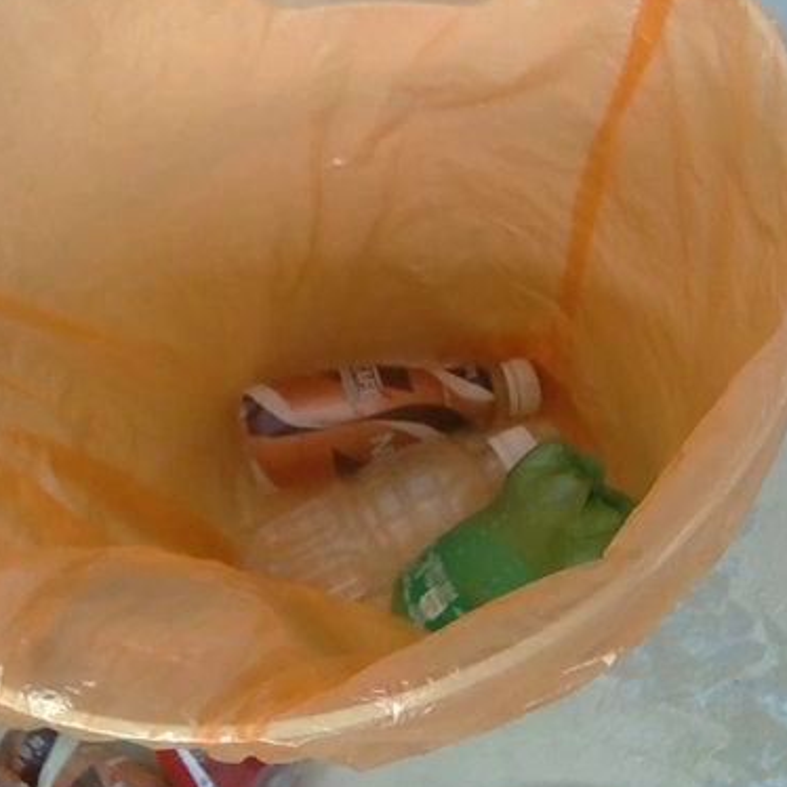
Which direction, left or right, would a camera pan that heads toward the bin at (729, 468)?

right

If the camera panned right, would the bin at (729, 468)'s distance from the centre of the view grow?

no

